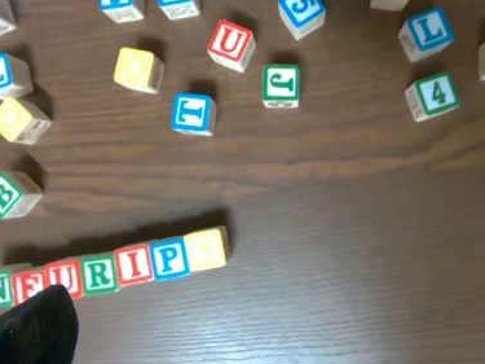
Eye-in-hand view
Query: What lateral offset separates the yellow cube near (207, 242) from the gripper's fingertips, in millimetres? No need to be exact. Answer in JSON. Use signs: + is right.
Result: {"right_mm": -55}
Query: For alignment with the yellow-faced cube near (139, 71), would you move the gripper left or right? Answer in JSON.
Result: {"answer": "left"}
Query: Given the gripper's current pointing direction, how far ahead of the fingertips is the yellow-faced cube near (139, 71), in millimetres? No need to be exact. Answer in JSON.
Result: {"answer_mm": 280}
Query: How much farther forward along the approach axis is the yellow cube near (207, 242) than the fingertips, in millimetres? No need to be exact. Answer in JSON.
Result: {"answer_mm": 208}
